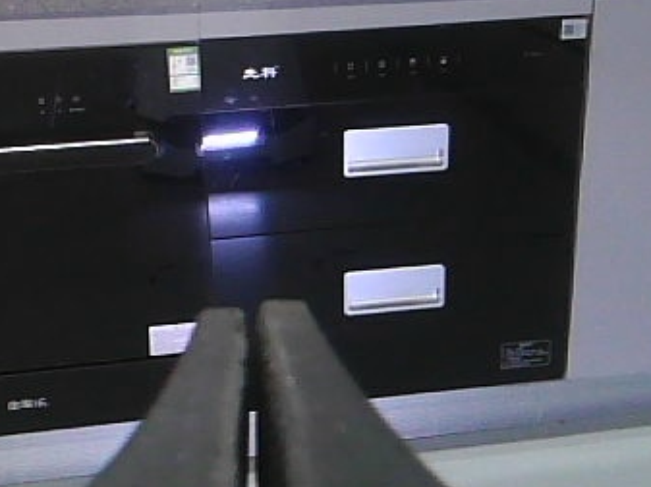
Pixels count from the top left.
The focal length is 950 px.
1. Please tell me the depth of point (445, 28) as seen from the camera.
1.40m or so.
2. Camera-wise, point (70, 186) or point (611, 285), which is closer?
point (70, 186)
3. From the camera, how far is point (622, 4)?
The camera is 1.43m from point (622, 4).
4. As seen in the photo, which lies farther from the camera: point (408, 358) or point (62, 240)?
Point (408, 358) is more distant.
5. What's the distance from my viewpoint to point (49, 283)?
Point (49, 283) sits about 1.43m away.
